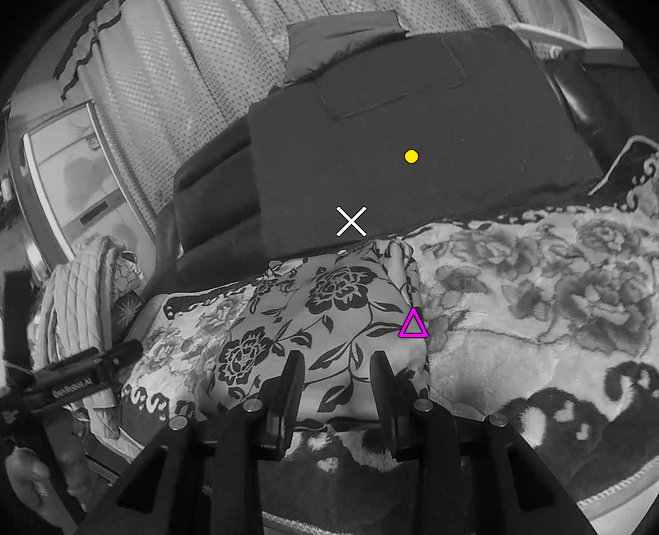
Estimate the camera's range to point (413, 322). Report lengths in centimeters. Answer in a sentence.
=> From the viewpoint of this photo, point (413, 322) is 19.9 cm away.
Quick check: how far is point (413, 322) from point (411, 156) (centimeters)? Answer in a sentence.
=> The vector from point (413, 322) to point (411, 156) has a length of 43.1 cm.
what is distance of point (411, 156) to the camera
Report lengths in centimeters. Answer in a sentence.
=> The z-distance from the camera to point (411, 156) is 47.3 cm.
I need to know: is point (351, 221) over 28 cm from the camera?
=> yes
